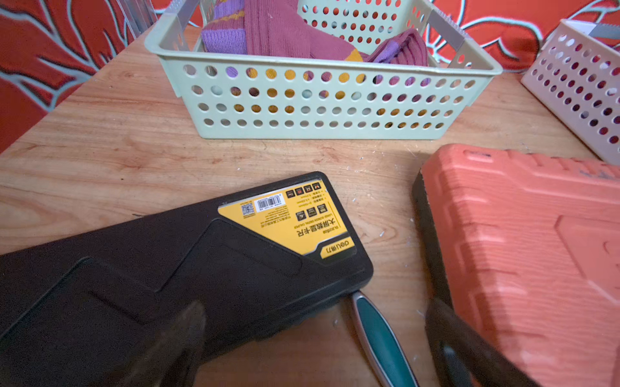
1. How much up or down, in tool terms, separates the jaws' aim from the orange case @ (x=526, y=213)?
0.5 inches up
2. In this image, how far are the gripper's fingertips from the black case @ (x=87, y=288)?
4.9 inches
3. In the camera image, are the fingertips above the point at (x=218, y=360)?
yes
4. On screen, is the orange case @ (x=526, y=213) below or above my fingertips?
above
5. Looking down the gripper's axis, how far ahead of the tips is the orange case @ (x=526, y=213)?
2.1 inches
